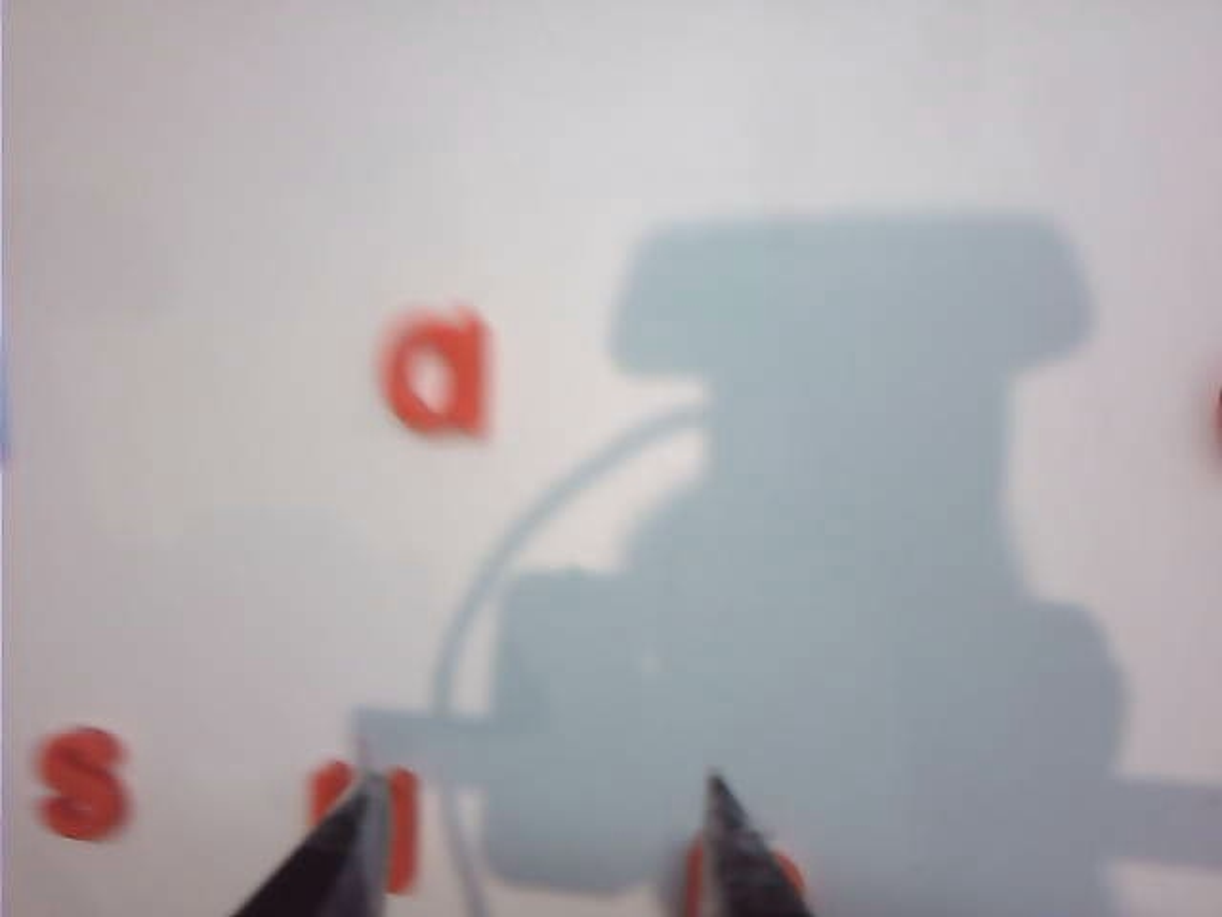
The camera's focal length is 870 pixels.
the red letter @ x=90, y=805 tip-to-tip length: 26 millimeters
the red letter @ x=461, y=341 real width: 21 millimeters
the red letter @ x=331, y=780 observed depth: 186 millimeters
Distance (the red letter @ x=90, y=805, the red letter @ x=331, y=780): 62 millimeters
